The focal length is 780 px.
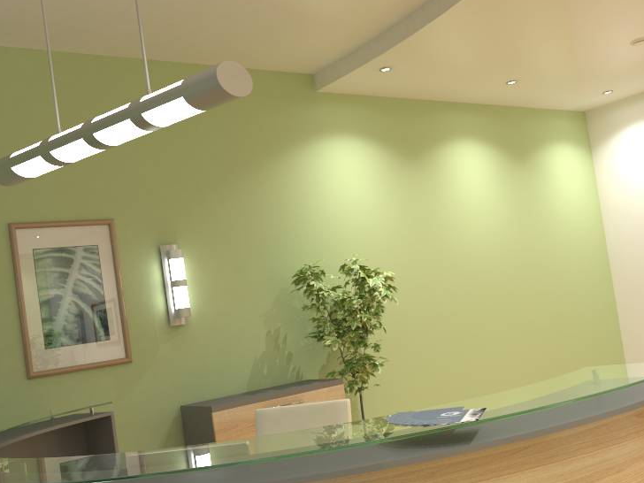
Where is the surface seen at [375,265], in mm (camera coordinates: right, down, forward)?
(467, 213, 6825)

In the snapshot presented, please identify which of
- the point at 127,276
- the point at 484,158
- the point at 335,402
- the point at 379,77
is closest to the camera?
the point at 335,402

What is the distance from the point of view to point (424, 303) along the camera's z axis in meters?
7.10

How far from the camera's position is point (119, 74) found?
5681 millimetres

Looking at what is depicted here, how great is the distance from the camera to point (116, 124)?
2987mm

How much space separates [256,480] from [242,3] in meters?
3.76

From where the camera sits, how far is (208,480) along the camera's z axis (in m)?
2.08

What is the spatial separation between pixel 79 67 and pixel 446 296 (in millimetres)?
3762

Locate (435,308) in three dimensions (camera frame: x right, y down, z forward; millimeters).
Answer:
(1046, 615, 7179)

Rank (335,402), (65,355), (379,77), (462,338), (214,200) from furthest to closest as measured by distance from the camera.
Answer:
(462,338) > (379,77) > (214,200) > (65,355) > (335,402)

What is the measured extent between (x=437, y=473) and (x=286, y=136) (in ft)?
15.3

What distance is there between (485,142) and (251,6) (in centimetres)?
355

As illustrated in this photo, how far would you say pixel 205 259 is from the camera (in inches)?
230

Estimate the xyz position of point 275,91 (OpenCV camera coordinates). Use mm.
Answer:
(-379, -1224, 6480)

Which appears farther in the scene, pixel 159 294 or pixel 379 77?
pixel 379 77

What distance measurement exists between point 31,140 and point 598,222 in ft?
20.6

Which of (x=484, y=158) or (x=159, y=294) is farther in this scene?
(x=484, y=158)

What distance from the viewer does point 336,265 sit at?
657 cm

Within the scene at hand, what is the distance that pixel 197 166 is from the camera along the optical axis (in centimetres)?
594

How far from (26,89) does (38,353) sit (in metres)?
1.74

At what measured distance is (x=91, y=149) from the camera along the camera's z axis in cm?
317

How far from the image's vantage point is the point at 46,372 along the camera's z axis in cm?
501
